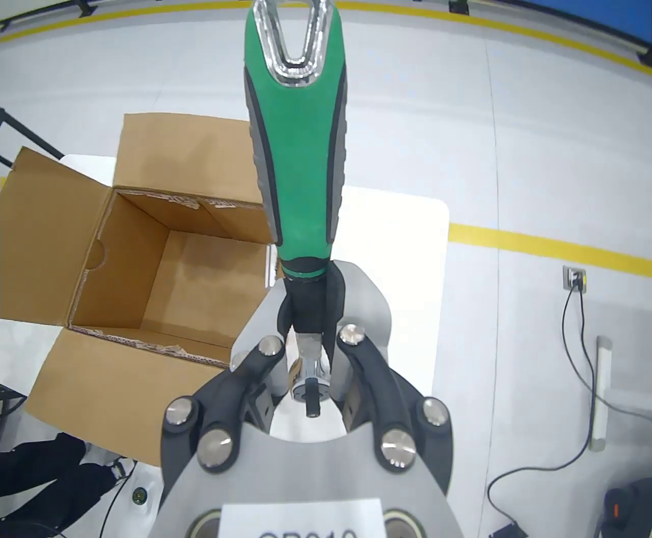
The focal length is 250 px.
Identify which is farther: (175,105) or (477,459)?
(175,105)

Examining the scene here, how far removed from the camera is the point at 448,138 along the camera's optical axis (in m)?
1.369

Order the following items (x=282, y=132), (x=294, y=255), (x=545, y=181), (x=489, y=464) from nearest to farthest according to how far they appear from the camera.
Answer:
1. (x=282, y=132)
2. (x=294, y=255)
3. (x=489, y=464)
4. (x=545, y=181)

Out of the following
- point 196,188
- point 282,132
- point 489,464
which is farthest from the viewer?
point 489,464

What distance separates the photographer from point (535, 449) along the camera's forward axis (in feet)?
3.145

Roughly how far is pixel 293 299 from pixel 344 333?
0.033 meters

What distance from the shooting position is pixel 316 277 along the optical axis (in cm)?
10.5

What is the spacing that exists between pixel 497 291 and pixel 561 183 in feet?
2.531

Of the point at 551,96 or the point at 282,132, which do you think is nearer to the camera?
the point at 282,132

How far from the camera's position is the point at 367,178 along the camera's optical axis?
1331mm

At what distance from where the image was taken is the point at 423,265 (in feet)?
1.623

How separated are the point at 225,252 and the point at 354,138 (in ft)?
3.905

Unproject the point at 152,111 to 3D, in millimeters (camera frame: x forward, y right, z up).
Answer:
(1484, -1078, 976)

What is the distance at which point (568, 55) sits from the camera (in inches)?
58.63

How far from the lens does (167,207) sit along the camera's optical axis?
42.2cm

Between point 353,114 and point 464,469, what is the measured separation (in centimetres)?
183.7

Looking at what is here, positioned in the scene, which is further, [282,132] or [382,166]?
[382,166]

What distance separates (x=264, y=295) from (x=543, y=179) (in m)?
1.654

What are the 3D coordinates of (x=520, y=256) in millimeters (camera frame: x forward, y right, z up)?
(1192, 994, 42)

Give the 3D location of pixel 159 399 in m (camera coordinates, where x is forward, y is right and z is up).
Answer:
(0.291, -0.198, -0.164)

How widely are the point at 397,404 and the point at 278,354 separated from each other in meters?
0.040

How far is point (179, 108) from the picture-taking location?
58.55 inches

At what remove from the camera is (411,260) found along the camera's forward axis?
49.8 centimetres
